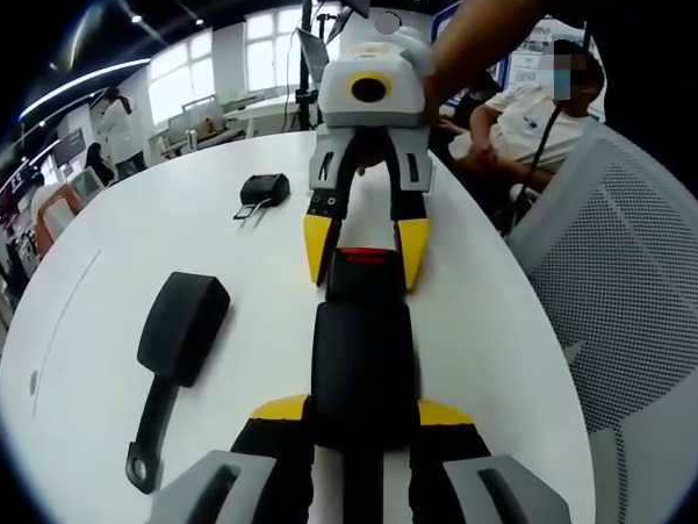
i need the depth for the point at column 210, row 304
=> about 14.4 centimetres
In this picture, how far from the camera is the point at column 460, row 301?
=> about 17.7 centimetres
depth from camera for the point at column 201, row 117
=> about 252.4 centimetres
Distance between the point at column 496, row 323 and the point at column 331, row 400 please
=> about 13.7 centimetres
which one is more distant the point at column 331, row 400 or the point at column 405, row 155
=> the point at column 405, row 155
